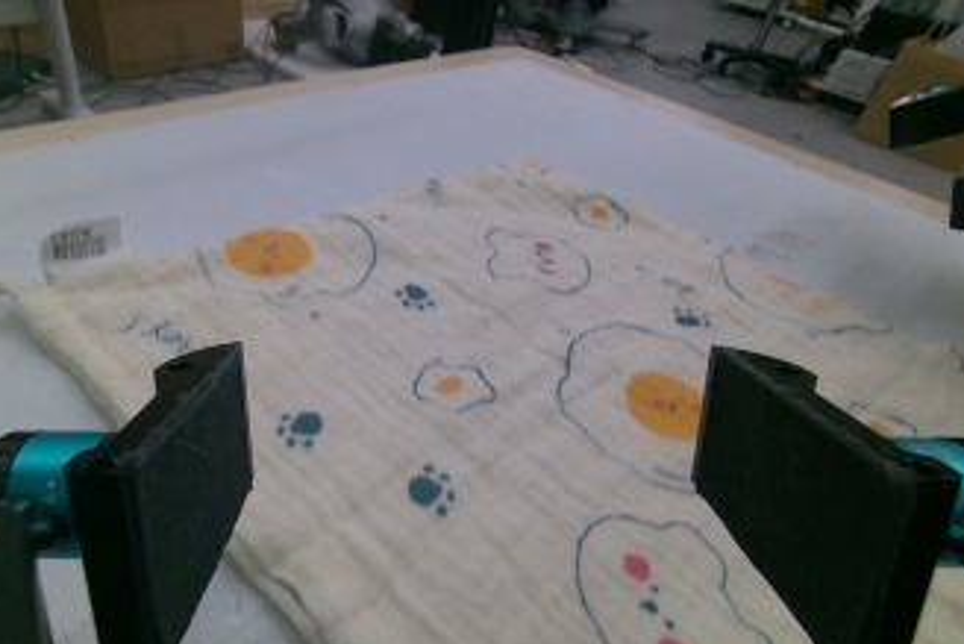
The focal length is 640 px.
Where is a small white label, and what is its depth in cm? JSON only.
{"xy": [83, 242], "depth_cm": 25.8}
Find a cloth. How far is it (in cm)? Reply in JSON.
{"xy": [477, 322], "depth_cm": 25.8}
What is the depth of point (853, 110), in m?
2.837
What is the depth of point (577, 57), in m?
2.994
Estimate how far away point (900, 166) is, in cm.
240.5
